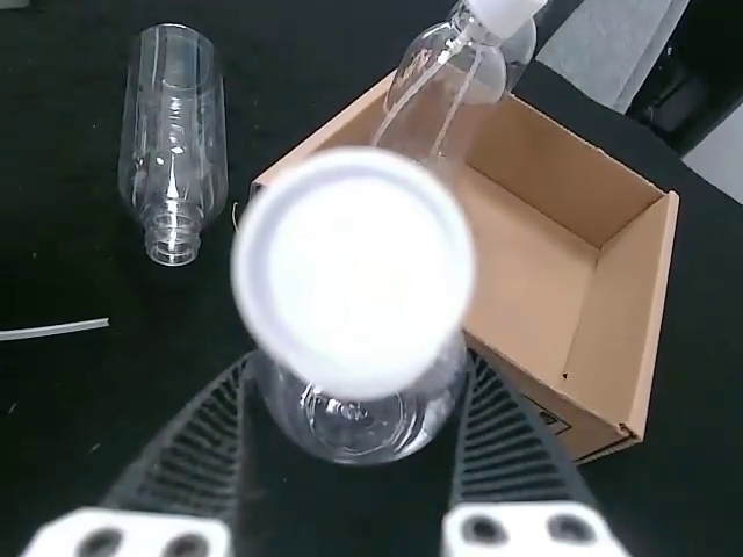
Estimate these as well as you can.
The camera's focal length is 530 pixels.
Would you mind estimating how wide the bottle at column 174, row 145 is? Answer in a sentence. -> From the image, the width of the bottle at column 174, row 145 is estimated at 1.5 inches.
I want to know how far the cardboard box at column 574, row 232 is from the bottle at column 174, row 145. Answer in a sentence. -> Taking depth into account, the cardboard box at column 574, row 232 and the bottle at column 174, row 145 are 8.2 inches apart.
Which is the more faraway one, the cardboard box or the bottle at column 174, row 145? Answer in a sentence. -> Out of the cardboard box and the bottle at column 174, row 145, the one further from the camera is the cardboard box.
